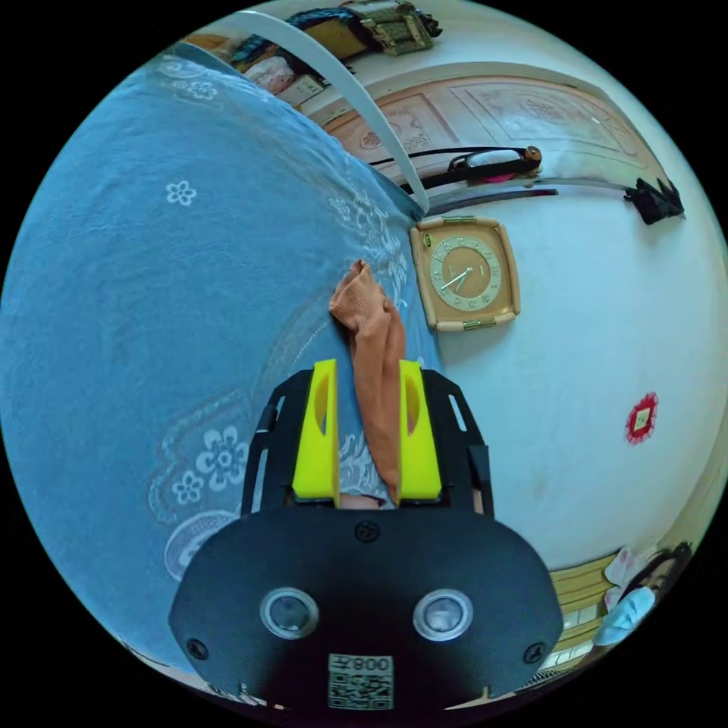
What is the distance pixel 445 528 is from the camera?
0.05 metres

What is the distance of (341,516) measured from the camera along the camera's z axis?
0.166 feet

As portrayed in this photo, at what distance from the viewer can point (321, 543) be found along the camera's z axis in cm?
4.4

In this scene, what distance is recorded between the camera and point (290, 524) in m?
0.05

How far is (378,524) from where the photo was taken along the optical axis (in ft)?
0.16

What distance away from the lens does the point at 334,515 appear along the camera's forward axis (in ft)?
0.17

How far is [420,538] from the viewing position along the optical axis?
0.04m
